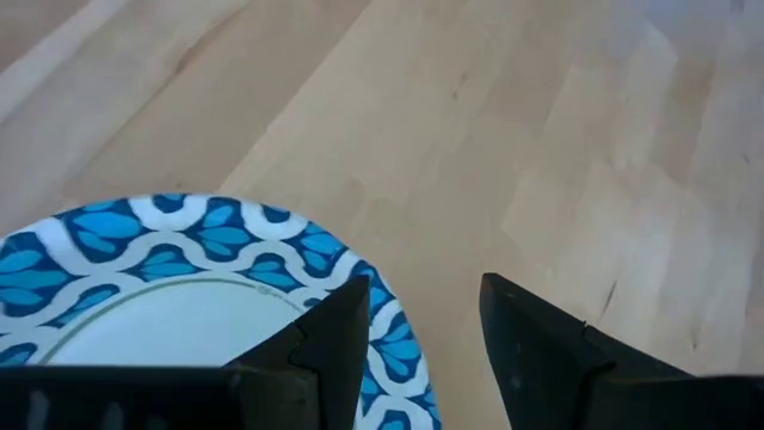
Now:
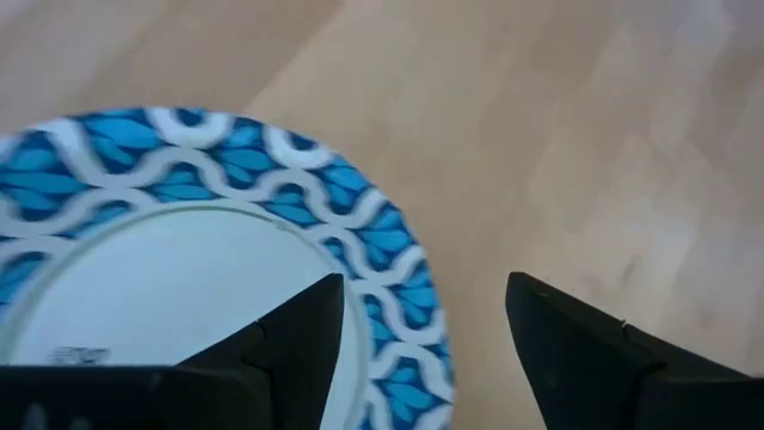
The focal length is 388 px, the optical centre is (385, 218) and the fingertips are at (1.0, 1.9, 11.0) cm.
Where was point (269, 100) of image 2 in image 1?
[244, 172]
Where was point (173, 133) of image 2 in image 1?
[153, 220]
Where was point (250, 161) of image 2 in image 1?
[228, 237]
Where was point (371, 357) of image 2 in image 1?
[362, 412]
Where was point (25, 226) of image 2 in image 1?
[16, 321]
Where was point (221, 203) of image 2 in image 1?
[204, 275]
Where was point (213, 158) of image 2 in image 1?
[192, 237]
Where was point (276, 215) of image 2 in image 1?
[258, 281]
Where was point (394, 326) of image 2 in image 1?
[379, 381]
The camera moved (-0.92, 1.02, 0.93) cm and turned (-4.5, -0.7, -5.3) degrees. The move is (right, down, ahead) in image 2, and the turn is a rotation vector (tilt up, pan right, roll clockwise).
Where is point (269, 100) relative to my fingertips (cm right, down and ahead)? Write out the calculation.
Match in image 1: (244, 172)
Lens distortion: small
With the camera's turn undone = (244, 172) rotated by (4.5, 0.7, 5.3) degrees = (254, 128)
Parallax in y = 128 - 100 = 28 px
Pixels from centre = 128 - 218 = -90 px
Depth = (focal length × move down - pixels from centre × move ahead) / parallax = (388 × 1.02 - (-90) × 0.93) / 28 = (395.76 - (-83.7)) / 28 = 479.46 / 28 = 17.1 cm
Right of the camera = (x - centre x) × depth / focal length = (269 - 385) × 17.1 / 388 = -5.1 cm
Down from the camera = (y - centre y) × depth / focal length = (100 - 218) × 17.1 / 388 = -5.2 cm
From the fingertips = (right, down, depth) - fingertips = (-5.1, -5.2, 17.1) - (1.0, 1.9, 11.0) = (-6.1, -7.1, 6.1) cm
Between the fingers? no
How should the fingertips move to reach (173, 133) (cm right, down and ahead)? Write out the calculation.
Match in image 1: (153, 220)
Lens distortion: small
With the camera's turn undone = (153, 220) rotated by (4.5, 0.7, 5.3) degrees = (160, 168)
Parallax in y = 168 - 133 = 35 px
Pixels from centre = 168 - 218 = -50 px
Depth = (focal length × move down - pixels from centre × move ahead) / parallax = (388 × 1.02 - (-50) × 0.93) / 35 = (395.76 - (-46.5)) / 35 = 442.26 / 35 = 12.6 cm
Right of the camera = (x - centre x) × depth / focal length = (173 - 385) × 12.6 / 388 = -6.9 cm
Down from the camera = (y - centre y) × depth / focal length = (133 - 218) × 12.6 / 388 = -2.8 cm
From the fingertips = (right, down, depth) - fingertips = (-6.9, -2.8, 12.6) - (1.0, 1.9, 11.0) = (-7.9, -4.7, 1.6) cm
Between the fingers? no
